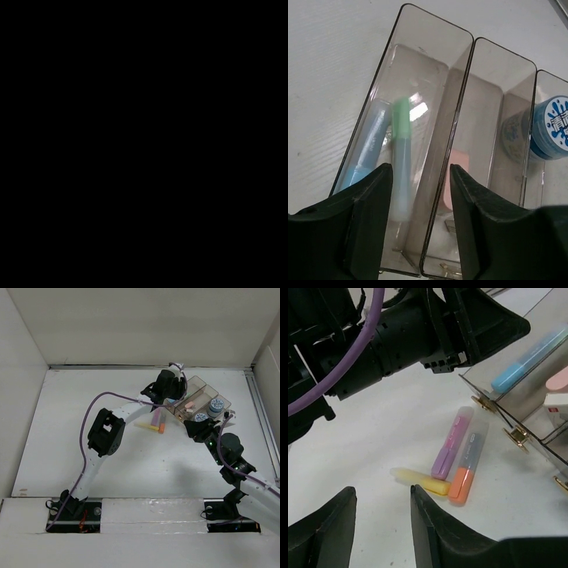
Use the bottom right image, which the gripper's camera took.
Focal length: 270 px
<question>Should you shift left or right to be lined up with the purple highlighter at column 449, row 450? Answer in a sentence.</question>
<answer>For alignment with the purple highlighter at column 449, row 450, the direction of travel is right.</answer>
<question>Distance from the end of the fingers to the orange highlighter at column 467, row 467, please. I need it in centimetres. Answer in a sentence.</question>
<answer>Distance from the claw tips to the orange highlighter at column 467, row 467 is estimated at 22 cm.</answer>
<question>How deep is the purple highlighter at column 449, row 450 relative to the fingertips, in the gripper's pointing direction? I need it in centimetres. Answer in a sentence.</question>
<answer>Along the gripper's pointing direction, the purple highlighter at column 449, row 450 lies ahead of the fingertips by 17 cm.</answer>
